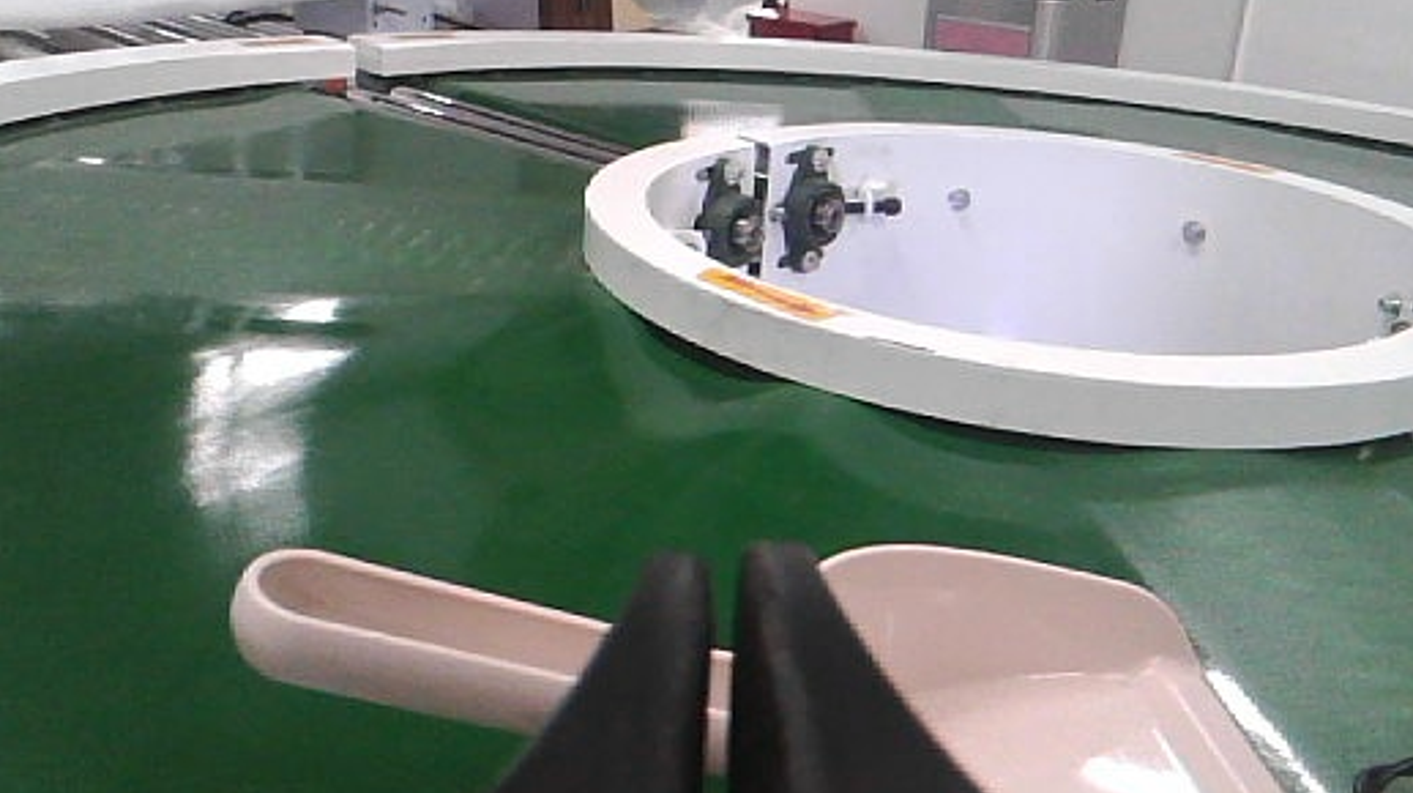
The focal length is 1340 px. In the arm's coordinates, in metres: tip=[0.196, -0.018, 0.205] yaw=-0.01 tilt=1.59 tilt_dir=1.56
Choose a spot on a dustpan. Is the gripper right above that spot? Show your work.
Dustpan: pixel (1091, 775)
Where the gripper would land: (723, 638)
Offset right in the picture: about 0.121 m
Offset up in the picture: about 0.214 m (measured parallel to the ground, though from here the point appears below the landing spot)
Picture right, in the arm's axes = (cos(yaw), sin(yaw)) = (cos(-0.01), sin(-0.01)) = (1.000, -0.010)
Picture up, in the arm's axes = (-sin(yaw), cos(yaw)) = (0.010, 1.000)
Move = offset right * picture right + offset up * picture up = 0.121 * (1.000, -0.010) + 0.214 * (0.010, 1.000) = (0.123, 0.213) m
Target = tip + move = (0.196, -0.018) + (0.123, 0.213) = (0.319, 0.195) m
Distance to move = sqrt(0.123^2 + 0.213^2) = 0.246 m
Lined up (within 0.02 m)? 0.246 >= 0.02, so no
